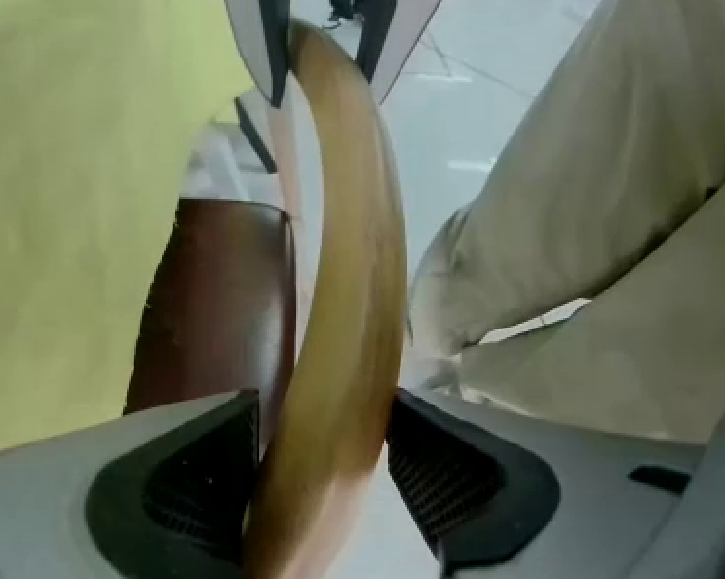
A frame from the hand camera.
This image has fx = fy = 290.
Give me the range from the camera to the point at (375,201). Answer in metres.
Around 0.094 m.
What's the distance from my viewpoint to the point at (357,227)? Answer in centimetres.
Approximately 9.1 cm.
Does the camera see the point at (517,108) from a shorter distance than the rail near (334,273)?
No.
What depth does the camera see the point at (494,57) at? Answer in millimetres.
1348 mm, roughly.
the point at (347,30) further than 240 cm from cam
No.
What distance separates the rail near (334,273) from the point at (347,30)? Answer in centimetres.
It comes to 192.3 cm.
